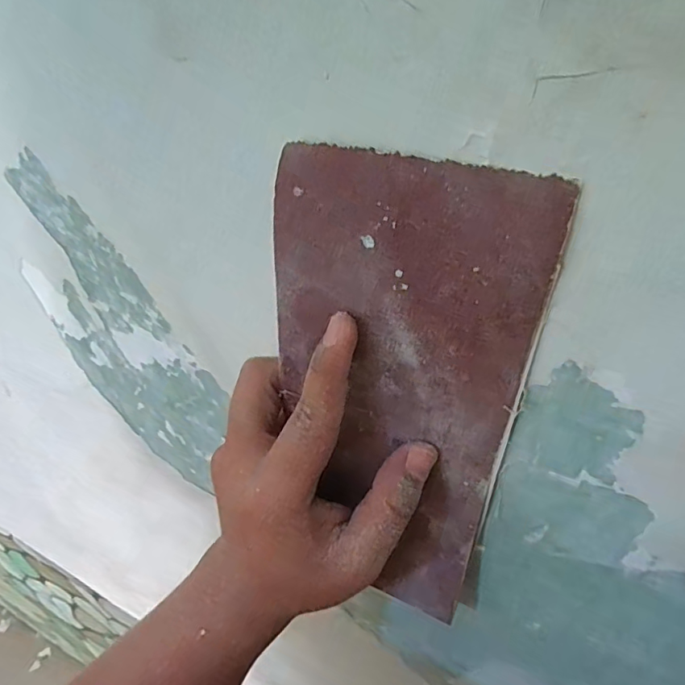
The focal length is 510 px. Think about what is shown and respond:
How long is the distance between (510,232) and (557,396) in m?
0.071

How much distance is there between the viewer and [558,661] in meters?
0.300

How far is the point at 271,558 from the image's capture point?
227 mm

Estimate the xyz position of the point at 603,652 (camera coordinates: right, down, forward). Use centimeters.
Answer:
(13.9, 16.6, 27.4)

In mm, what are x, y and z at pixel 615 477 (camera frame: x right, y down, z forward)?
(110, 54, 206)

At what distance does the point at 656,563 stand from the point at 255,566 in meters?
0.177

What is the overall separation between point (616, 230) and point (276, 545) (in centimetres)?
17.8

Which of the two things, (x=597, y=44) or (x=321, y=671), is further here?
(x=321, y=671)

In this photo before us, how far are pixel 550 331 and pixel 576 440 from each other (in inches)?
2.07

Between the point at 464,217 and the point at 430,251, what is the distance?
1.6 centimetres

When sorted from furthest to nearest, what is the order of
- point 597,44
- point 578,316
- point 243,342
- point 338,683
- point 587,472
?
point 338,683 → point 243,342 → point 587,472 → point 578,316 → point 597,44

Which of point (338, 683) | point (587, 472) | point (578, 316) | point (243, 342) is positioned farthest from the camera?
point (338, 683)

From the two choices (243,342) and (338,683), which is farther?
(338,683)

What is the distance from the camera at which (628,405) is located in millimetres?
184

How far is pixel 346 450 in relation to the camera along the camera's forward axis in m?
0.248

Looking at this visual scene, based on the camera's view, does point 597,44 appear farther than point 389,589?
No

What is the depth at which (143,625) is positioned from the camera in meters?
0.295

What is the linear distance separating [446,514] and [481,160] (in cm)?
17.1

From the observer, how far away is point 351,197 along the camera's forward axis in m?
0.175

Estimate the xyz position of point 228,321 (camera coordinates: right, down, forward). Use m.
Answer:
(-0.062, -0.012, 0.280)

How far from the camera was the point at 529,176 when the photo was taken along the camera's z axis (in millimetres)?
153

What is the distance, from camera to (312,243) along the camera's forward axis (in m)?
0.188

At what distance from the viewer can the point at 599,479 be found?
0.688 ft
